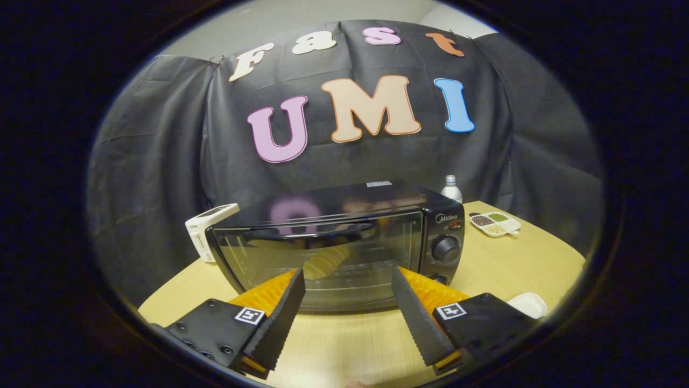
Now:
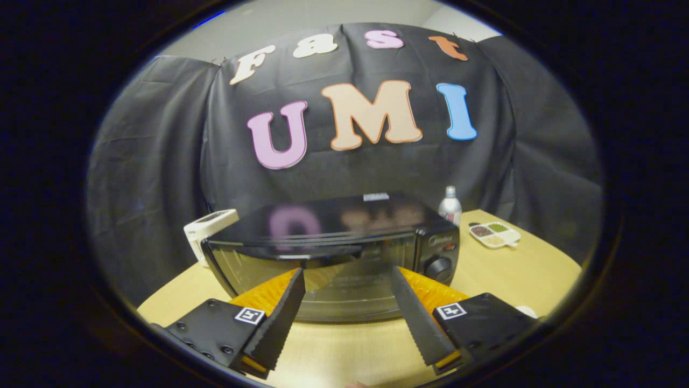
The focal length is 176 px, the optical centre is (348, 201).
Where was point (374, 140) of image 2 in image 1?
[374, 132]
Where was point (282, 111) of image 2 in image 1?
[282, 106]
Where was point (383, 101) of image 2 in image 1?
[382, 94]
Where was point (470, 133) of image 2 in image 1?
[468, 126]
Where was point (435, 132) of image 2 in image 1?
[434, 125]
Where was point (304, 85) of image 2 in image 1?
[303, 80]
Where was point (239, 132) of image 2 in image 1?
[239, 127]
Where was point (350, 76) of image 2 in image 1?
[349, 71]
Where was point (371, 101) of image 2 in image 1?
[370, 95]
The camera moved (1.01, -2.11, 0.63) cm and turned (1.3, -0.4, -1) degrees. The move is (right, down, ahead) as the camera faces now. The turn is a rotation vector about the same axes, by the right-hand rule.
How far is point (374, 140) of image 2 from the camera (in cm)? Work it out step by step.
Same point in image 1: (374, 132)
Lens distortion: too large to triangulate
Depth ≈ 61.1 cm
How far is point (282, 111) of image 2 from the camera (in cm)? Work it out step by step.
Same point in image 1: (282, 106)
Lens distortion: too large to triangulate
Depth ≈ 61.1 cm
